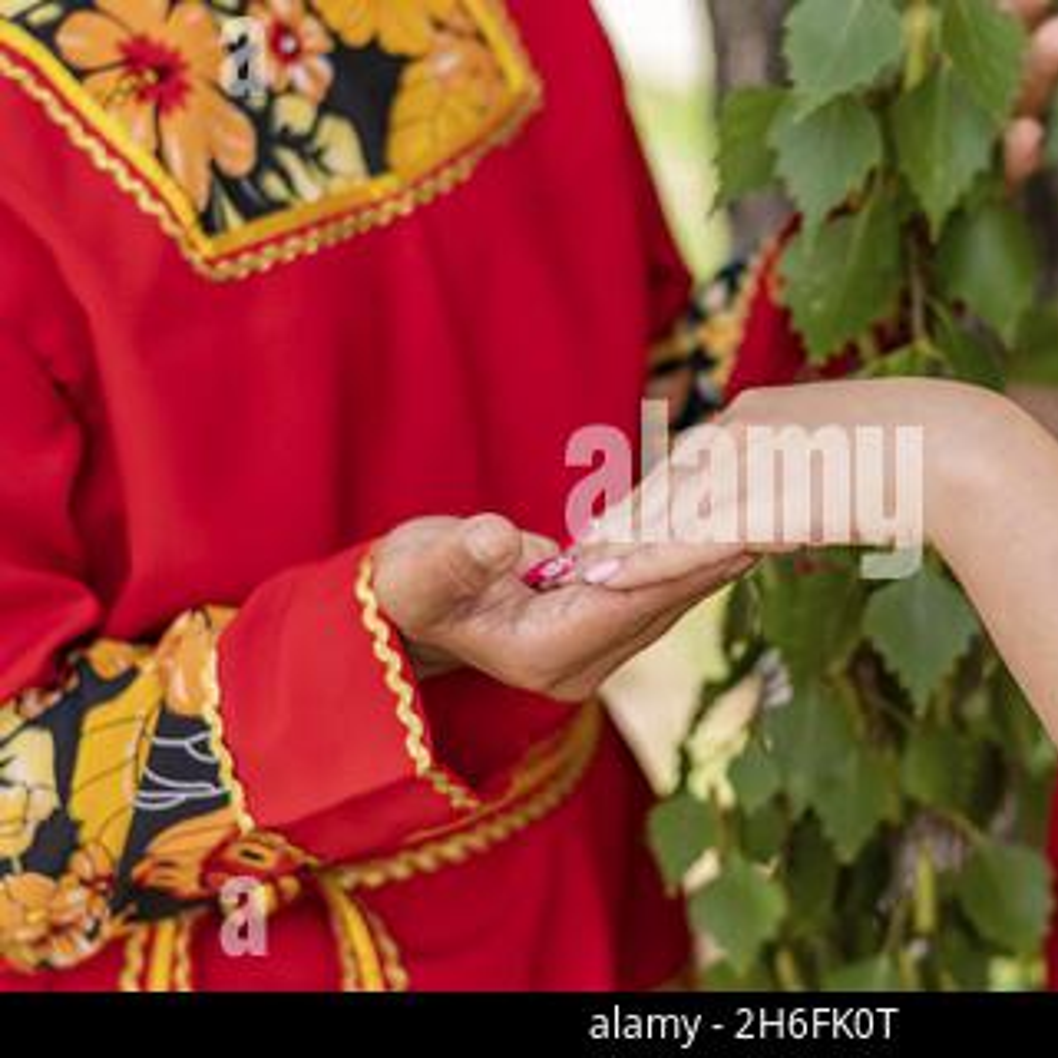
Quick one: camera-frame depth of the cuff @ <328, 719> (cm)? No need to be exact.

Roughly 127 centimetres

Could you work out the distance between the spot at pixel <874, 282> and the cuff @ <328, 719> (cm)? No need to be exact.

Roughly 34 centimetres

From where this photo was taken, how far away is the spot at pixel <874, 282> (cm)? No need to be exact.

Roughly 142 centimetres

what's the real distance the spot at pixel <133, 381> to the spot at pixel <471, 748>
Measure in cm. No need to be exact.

Roughly 24 centimetres

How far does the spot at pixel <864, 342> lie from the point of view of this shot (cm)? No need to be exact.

Roughly 146 centimetres

